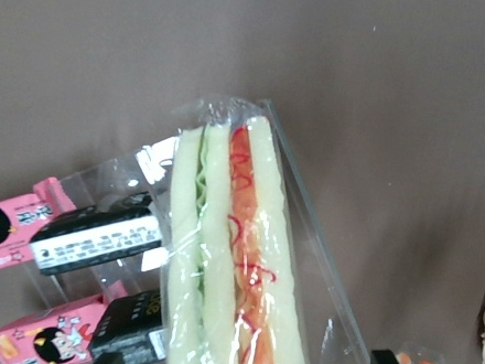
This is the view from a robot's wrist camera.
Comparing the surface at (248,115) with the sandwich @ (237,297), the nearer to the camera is the sandwich @ (237,297).
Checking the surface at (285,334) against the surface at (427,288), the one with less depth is the surface at (285,334).
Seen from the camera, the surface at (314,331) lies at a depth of 41 centimeters.
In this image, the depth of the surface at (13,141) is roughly 38 centimeters.
